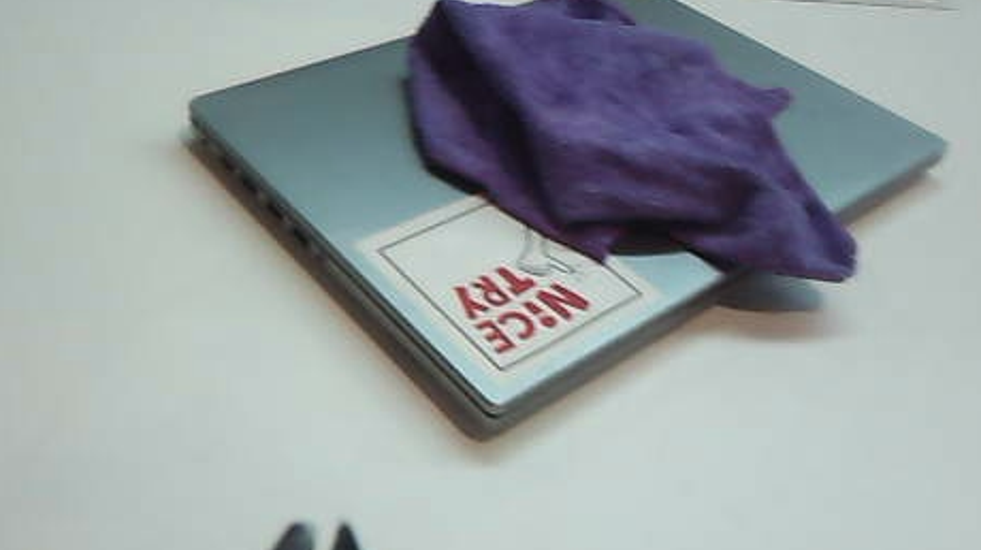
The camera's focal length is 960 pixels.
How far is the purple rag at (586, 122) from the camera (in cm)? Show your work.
Real size ≈ 22.5 cm
Opposite edges: (415, 43), (854, 246)
Size in the image = √((854 − 415)² + (246 − 43)²) = 484 px
Distance = focal length × real size ÷ size in the image = 960 × 22.5 ÷ 484 = 44.6 cm
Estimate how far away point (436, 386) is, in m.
0.363
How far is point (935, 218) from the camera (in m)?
0.485
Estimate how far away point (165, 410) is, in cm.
34.2
